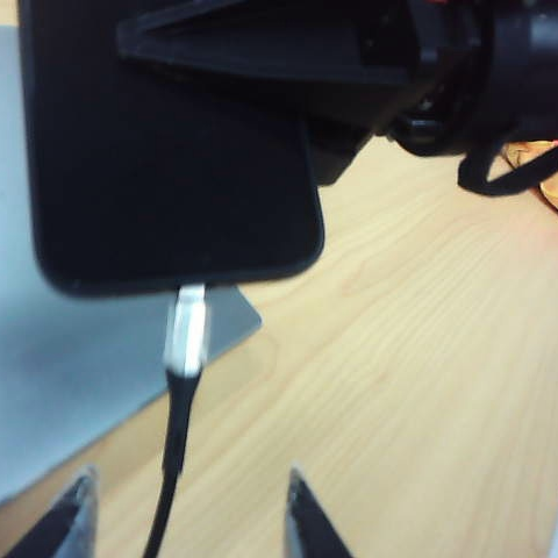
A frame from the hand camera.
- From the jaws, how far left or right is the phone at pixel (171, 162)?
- 1.0 cm left
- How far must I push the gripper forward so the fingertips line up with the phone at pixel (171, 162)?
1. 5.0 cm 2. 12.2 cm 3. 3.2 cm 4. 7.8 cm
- 4
